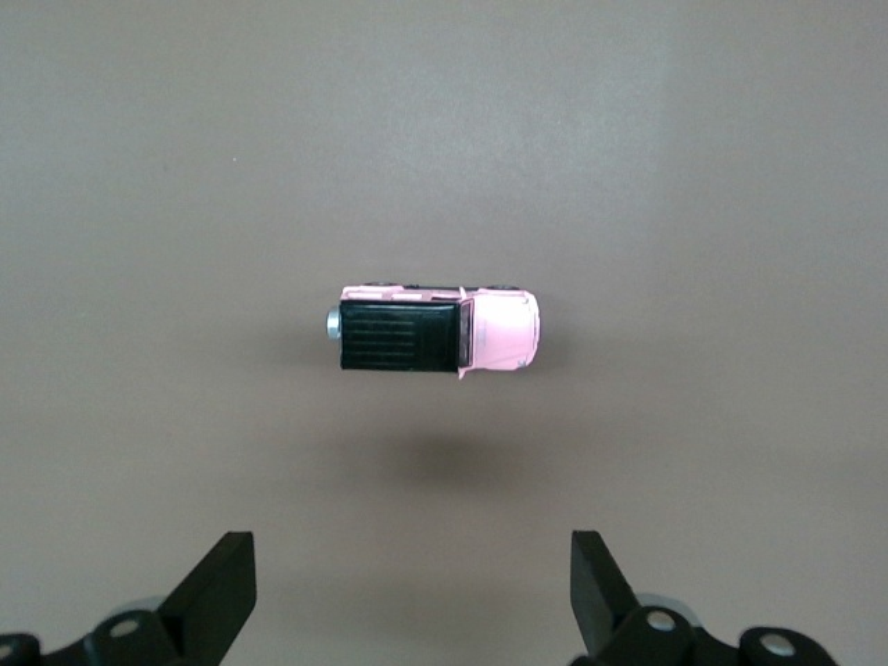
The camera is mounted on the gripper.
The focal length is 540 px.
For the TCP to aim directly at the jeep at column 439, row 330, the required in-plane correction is 0 cm to the right and 5 cm up.
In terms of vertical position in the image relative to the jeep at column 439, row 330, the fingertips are further down.
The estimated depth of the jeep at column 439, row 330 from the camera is 32 cm.
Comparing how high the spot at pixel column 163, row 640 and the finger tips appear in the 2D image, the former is lower.
